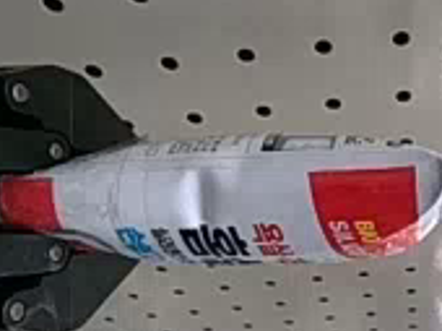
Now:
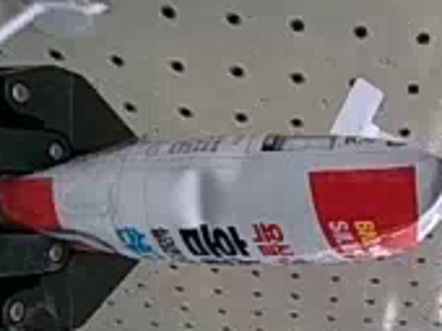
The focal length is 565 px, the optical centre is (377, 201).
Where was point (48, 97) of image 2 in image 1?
on the gripper
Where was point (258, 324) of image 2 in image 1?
out of view
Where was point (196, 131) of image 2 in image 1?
hidden
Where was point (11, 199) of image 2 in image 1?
on the gripper
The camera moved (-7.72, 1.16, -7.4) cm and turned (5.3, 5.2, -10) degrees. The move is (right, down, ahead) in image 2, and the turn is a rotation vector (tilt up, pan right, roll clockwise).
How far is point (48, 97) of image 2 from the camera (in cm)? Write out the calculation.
Same point in image 1: it moves with the camera, so can't triangulate
Estimated depth ≈ 11.7 cm
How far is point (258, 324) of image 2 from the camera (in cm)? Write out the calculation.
Same point in image 1: out of view, so can't triangulate
Estimated depth ≈ 46.4 cm
